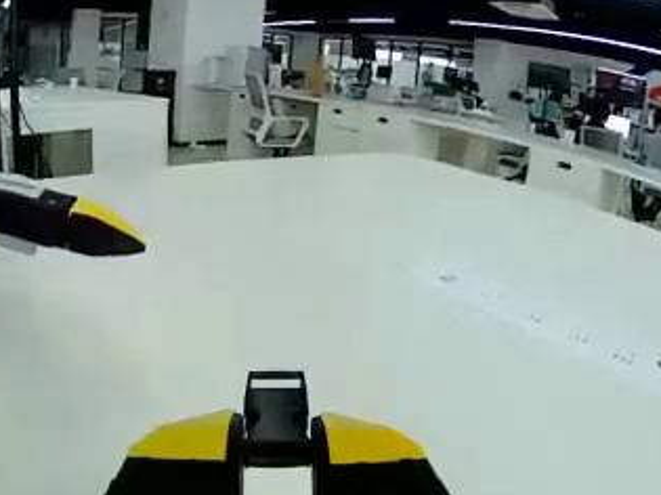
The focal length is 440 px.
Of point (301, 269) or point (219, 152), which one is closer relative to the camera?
point (301, 269)

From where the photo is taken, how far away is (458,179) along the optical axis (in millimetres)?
809

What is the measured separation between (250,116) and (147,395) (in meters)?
3.57

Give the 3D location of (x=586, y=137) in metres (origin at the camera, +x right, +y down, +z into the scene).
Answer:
(2.075, -0.840, 3.049)

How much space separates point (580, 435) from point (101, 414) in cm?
24.0

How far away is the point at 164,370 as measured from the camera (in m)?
0.21

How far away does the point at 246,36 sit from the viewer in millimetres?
4610

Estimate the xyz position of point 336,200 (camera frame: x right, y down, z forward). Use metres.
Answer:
(0.008, -0.060, 0.564)

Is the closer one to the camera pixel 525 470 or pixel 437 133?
pixel 525 470

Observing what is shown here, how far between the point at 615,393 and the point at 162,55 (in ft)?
17.43

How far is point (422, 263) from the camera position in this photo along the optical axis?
1.305ft

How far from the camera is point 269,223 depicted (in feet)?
1.49

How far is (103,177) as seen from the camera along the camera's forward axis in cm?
55.7

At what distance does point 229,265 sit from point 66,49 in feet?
18.59

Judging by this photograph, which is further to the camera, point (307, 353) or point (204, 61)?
point (204, 61)

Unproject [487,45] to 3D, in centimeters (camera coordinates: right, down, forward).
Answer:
(193.7, -236.4, 466.4)

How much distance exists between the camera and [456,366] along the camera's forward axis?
252mm

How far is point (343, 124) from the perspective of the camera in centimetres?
293.3

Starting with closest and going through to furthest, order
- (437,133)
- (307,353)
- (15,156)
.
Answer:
(307,353) < (15,156) < (437,133)

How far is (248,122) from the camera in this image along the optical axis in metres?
3.52

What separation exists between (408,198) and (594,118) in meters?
4.54

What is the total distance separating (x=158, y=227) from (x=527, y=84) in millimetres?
5168

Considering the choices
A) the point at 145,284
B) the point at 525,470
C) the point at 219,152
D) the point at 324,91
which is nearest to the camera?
the point at 525,470
